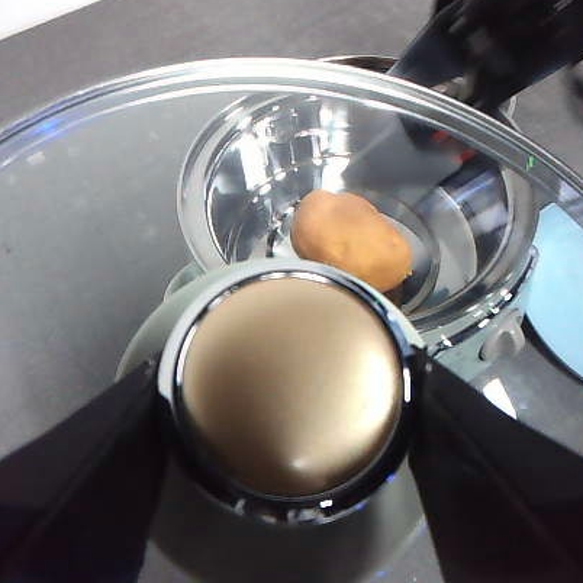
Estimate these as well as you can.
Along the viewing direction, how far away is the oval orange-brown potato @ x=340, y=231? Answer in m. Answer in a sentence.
The oval orange-brown potato @ x=340, y=231 has a depth from the camera of 0.466 m.

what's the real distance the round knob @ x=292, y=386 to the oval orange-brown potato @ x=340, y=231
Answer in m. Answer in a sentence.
The 3D distance between the round knob @ x=292, y=386 and the oval orange-brown potato @ x=340, y=231 comes to 0.364 m.

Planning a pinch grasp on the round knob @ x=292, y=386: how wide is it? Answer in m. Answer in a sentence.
The estimated width of the round knob @ x=292, y=386 is 0.036 m.

